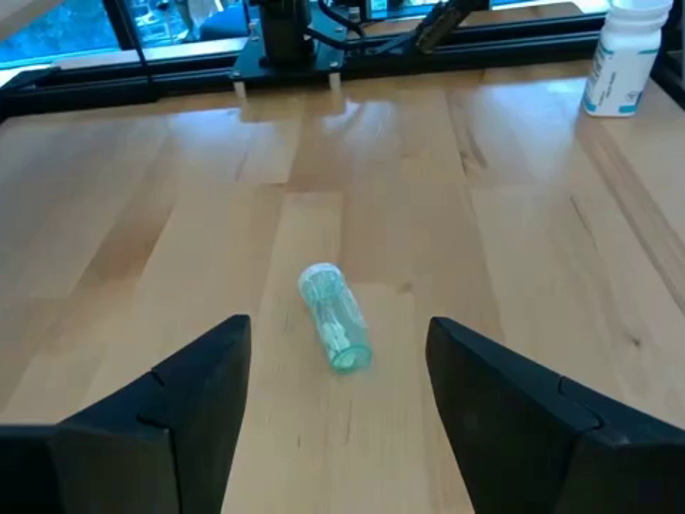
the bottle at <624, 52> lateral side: right
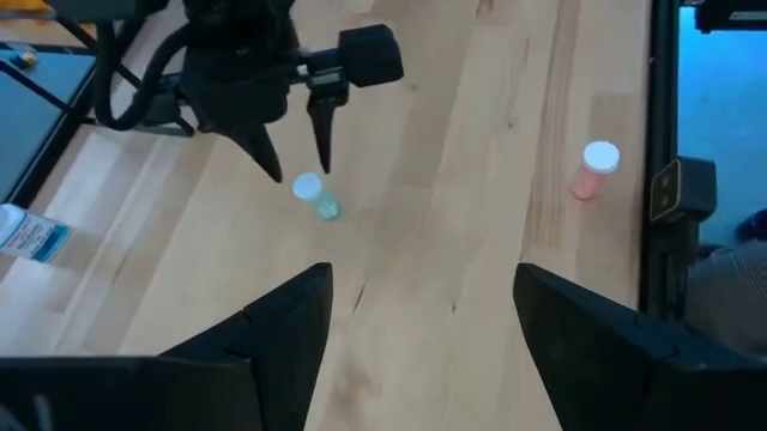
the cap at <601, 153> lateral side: right
